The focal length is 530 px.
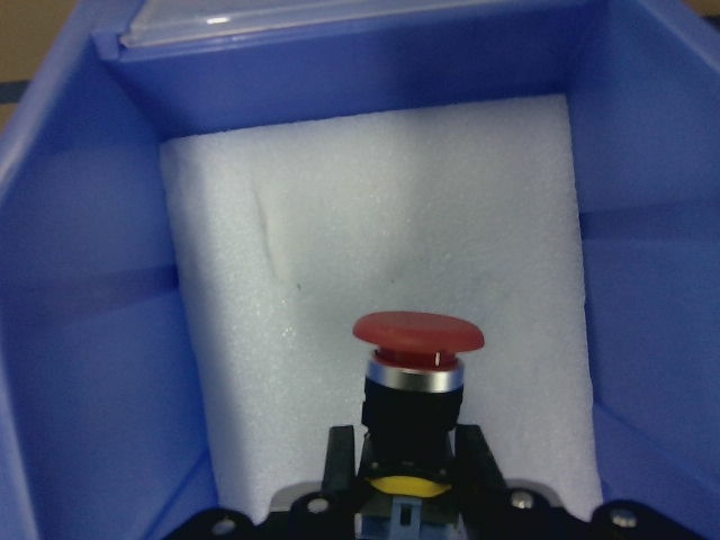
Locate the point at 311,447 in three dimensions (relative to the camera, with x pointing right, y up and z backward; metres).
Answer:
(-0.027, -0.080, -0.238)

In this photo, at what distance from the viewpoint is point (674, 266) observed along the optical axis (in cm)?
17.1

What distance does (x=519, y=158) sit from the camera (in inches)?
8.87

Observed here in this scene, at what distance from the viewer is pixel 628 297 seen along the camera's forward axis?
7.93 inches

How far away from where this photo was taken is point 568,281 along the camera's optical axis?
0.23m

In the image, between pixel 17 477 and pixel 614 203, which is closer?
pixel 17 477

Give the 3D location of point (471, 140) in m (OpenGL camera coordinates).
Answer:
(0.044, 0.056, -0.224)

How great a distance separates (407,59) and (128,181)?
112 millimetres

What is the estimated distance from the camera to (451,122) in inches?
8.79

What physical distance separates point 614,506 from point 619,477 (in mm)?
135

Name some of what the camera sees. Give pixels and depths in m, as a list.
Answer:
- red button [416, 331]: 0.146 m
- white foam [371, 203]: 0.227 m
- blue bin [68, 281]: 0.154 m

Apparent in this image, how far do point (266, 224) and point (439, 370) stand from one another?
0.386ft

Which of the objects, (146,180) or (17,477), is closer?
(17,477)

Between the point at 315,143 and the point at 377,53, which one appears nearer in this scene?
the point at 377,53

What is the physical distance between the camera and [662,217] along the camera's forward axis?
17.4 centimetres

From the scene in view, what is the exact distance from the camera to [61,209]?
15.3 cm

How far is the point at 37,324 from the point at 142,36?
0.326 feet

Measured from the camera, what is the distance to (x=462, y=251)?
23.0 centimetres
